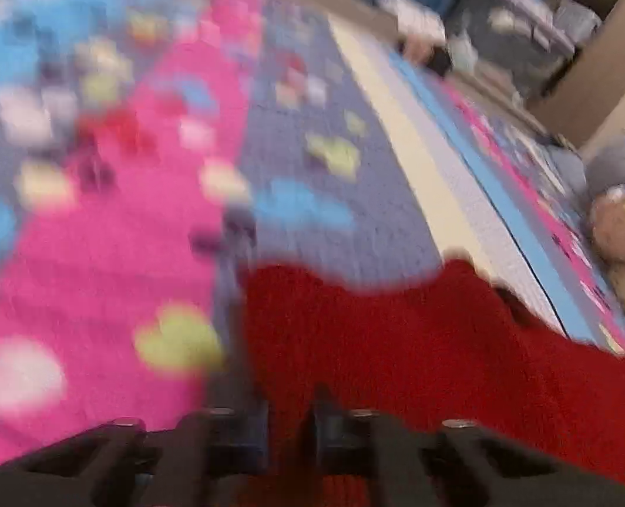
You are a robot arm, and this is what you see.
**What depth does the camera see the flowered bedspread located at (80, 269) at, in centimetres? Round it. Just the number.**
20

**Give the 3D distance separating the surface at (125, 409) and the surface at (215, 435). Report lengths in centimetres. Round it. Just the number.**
9

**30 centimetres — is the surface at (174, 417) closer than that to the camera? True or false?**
true

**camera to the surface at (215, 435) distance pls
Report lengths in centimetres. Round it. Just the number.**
9

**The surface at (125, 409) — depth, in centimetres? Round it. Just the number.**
16

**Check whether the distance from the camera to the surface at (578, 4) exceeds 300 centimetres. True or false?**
false

